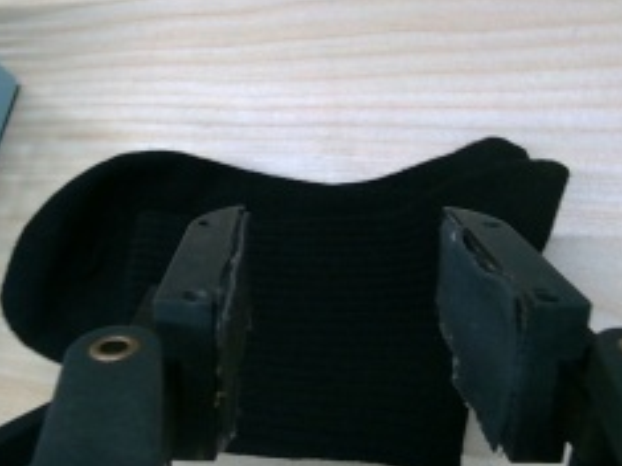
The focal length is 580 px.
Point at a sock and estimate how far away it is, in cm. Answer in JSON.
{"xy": [350, 395], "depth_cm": 17.2}
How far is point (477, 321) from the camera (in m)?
0.086
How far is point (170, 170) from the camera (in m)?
0.203
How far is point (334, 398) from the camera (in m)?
0.173
